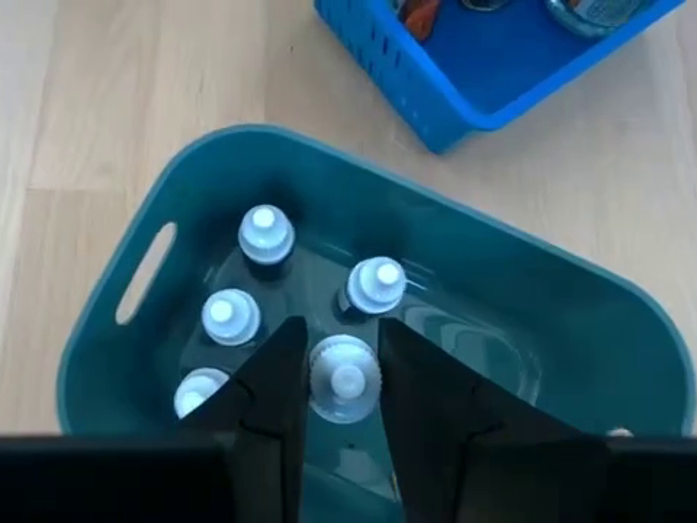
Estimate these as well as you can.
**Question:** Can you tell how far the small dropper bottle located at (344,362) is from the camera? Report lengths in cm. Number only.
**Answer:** 8.9

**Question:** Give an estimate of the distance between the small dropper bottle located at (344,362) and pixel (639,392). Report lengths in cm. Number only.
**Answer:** 10.4

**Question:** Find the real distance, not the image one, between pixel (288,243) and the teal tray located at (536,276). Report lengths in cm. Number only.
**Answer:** 7.6

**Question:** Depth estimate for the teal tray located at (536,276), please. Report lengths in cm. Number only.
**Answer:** 14.8

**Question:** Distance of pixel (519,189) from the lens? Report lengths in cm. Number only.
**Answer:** 20.5

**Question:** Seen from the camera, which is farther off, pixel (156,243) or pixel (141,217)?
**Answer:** pixel (156,243)

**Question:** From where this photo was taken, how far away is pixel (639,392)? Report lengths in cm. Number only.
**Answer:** 14.6

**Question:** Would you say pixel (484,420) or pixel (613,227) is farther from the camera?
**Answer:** pixel (613,227)

